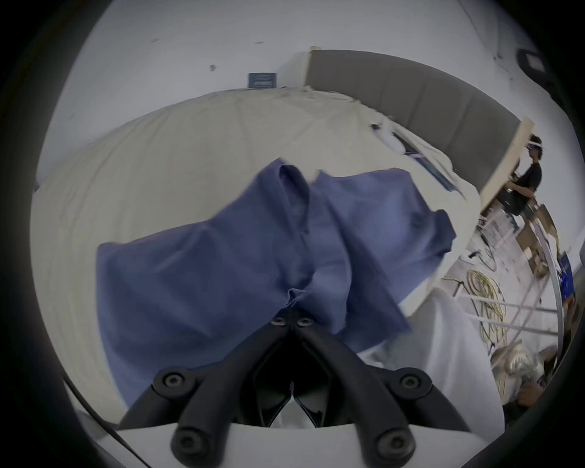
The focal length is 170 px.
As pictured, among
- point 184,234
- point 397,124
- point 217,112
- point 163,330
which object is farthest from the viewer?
point 397,124

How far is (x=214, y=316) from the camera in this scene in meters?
0.120

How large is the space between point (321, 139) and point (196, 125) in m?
0.300

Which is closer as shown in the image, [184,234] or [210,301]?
[210,301]

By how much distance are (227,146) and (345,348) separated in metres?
0.320

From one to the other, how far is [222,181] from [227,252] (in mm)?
115

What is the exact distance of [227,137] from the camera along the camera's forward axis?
11.20 inches

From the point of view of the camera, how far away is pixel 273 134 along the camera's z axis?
30.5 cm

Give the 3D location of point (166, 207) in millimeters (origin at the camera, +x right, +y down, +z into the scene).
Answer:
(-157, -34, 176)

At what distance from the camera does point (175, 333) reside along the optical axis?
10.6 cm

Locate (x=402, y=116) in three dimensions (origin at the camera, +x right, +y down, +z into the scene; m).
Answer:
(0.377, -0.407, 0.423)

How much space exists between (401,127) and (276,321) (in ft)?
2.114

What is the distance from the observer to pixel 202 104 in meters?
0.471

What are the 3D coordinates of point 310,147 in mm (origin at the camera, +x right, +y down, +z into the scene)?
(32, -157, 287)

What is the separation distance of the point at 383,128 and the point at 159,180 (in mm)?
511

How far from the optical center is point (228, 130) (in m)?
0.306

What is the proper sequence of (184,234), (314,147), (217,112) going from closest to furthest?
(184,234) → (314,147) → (217,112)

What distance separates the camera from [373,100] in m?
0.497

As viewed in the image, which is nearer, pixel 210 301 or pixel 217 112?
pixel 210 301

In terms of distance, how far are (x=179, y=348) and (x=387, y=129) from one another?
56.8cm

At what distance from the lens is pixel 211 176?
0.705 feet

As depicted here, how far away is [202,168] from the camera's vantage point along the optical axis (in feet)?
0.737

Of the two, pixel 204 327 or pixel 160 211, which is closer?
pixel 204 327
